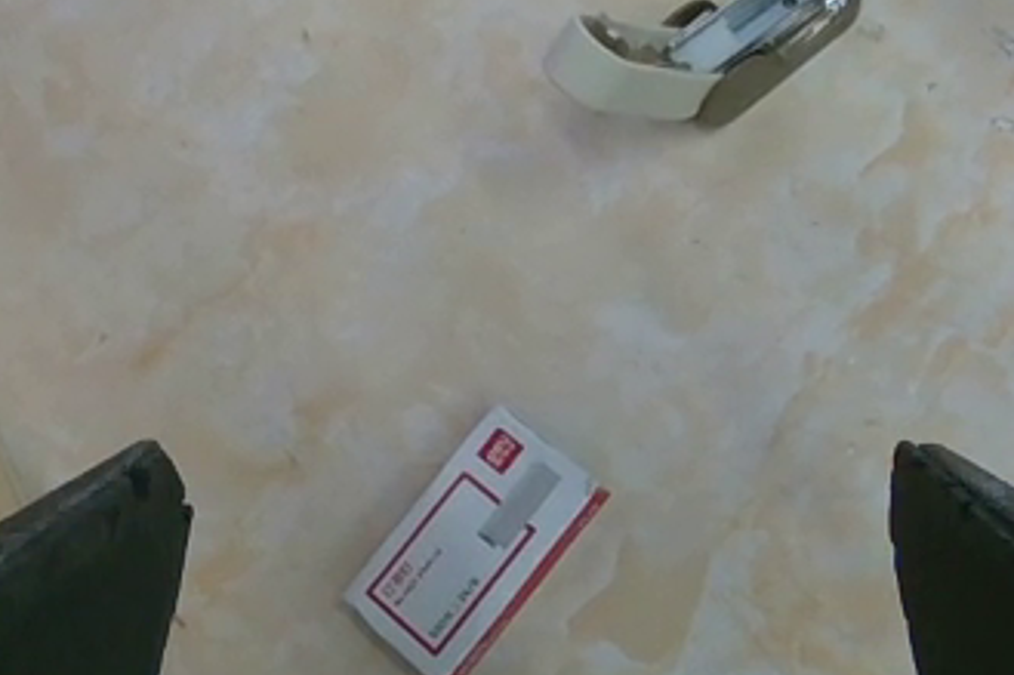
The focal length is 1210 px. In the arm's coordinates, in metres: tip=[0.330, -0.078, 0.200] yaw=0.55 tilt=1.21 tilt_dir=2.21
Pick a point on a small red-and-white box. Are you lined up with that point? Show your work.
Small red-and-white box: at (510, 497)
Spot straight below the gripper: (715, 615)
Offset right in the picture ≈ -0.051 m
Offset up in the picture ≈ 0.031 m
Picture right, in the arm's axes = (cos(yaw), sin(yaw)) = (cos(0.55), sin(0.55)) = (0.853, 0.523)
Picture up, in the arm's axes = (-sin(yaw), cos(yaw)) = (-0.523, 0.853)
Move = offset right × picture right + offset up × picture up = -0.051 × (0.853, 0.523) + 0.031 × (-0.523, 0.853) = (-0.060, 0.000) m
New position = tip + move = (0.330, -0.078) + (-0.060, 0.000) = (0.270, -0.078) m
Length of the move = √((-0.060)² + 0.000²) = 0.060 m
Lined up (within 0.02 m)? 0.060 ≥ 0.02, so no
